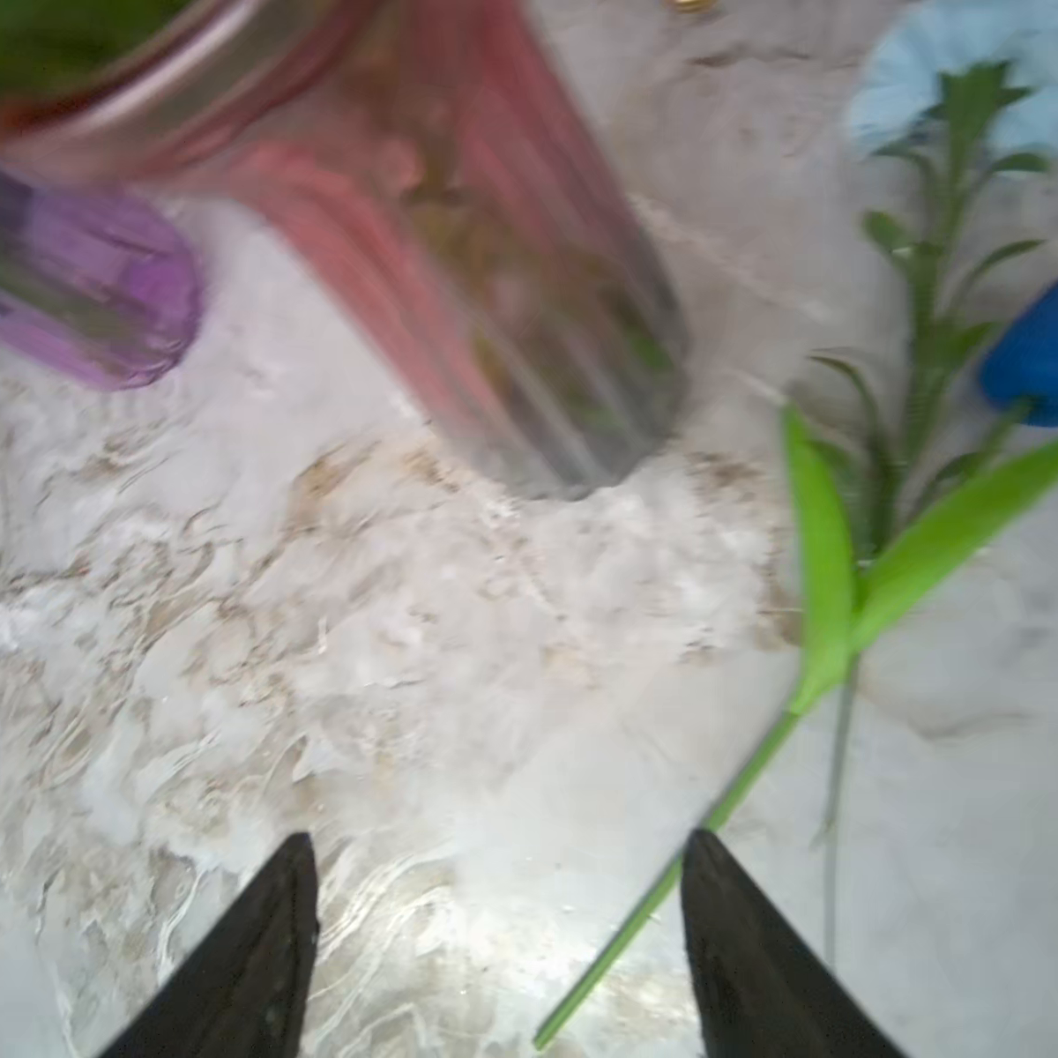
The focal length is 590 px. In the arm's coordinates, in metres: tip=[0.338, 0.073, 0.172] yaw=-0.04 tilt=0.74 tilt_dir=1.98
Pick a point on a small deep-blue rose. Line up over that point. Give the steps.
Small deep-blue rose: pixel (1055, 358)
Where the gripper would land: (647, 734)
Error right in the picture: about 0.131 m
Error up in the picture: about 0.112 m
Picture right, in the arm's axes = (cos(yaw), sin(yaw)) = (cos(-0.04), sin(-0.04)) = (0.999, -0.040)
Picture up, in the arm's axes = (-sin(yaw), cos(yaw)) = (0.040, 0.999)
Move = error right * picture right + error up * picture up = 0.131 * (0.999, -0.040) + 0.112 * (0.040, 0.999) = (0.135, 0.107) m
Target = tip + move = (0.338, 0.073) + (0.135, 0.107) = (0.473, 0.180) m
Distance to move = sqrt(0.135^2 + 0.107^2) = 0.172 m
Lined up to begin with (within 0.02 m)? 0.172 >= 0.02, so no
